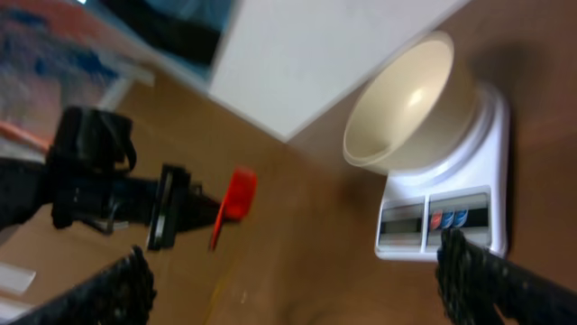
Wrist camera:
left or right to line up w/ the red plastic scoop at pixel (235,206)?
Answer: left
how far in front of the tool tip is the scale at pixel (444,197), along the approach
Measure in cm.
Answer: 19.0cm
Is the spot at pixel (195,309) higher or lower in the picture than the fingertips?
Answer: lower
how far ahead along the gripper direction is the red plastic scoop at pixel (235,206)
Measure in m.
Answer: 0.223m
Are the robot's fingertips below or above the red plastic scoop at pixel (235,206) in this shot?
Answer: below
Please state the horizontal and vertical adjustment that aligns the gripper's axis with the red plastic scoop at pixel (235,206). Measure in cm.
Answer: 6.1cm to the left, 12.3cm down
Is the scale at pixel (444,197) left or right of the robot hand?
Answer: right
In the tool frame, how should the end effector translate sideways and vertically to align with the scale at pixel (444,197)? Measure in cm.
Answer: 16.4cm to the right, 8.9cm down
